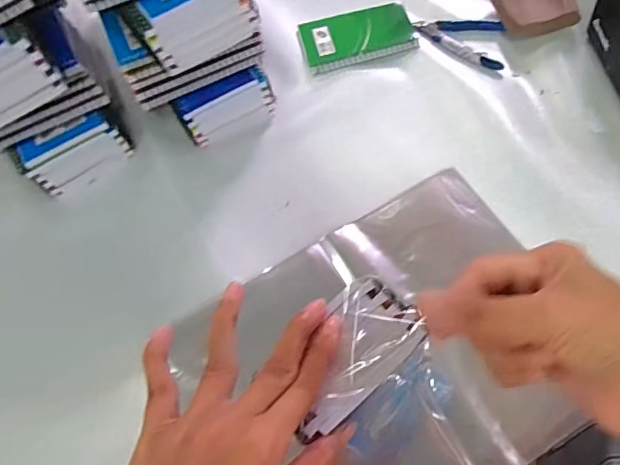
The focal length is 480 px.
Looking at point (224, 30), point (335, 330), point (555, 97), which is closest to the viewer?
point (335, 330)

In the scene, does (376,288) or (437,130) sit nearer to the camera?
(376,288)

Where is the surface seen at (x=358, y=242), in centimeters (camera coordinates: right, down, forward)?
(4.6, 0.9, 45.0)

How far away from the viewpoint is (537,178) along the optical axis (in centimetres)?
45.2

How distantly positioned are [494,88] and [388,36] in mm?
145

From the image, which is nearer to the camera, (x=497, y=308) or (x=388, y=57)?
(x=497, y=308)

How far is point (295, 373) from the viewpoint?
265mm

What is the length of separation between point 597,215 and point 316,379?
317 mm

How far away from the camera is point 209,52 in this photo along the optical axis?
454mm

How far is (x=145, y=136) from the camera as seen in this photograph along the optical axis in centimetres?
57.8

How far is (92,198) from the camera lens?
553 millimetres

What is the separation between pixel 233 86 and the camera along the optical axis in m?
0.52

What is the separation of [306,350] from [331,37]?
1.412 feet

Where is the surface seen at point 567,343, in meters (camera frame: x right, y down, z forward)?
(0.107, 0.046, 0.186)

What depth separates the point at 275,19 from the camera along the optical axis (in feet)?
2.01

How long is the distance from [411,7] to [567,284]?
1.647 ft

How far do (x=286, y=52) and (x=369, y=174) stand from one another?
0.20 metres

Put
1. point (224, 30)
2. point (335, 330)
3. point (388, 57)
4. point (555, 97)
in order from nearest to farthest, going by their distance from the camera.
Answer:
point (335, 330) < point (224, 30) < point (555, 97) < point (388, 57)

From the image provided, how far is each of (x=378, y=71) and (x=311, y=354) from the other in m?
0.39

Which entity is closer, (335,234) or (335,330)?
(335,330)

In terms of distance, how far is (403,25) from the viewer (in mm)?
575

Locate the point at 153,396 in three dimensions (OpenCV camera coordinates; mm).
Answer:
(-77, 83, 259)

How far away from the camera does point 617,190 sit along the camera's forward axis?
42.3 cm
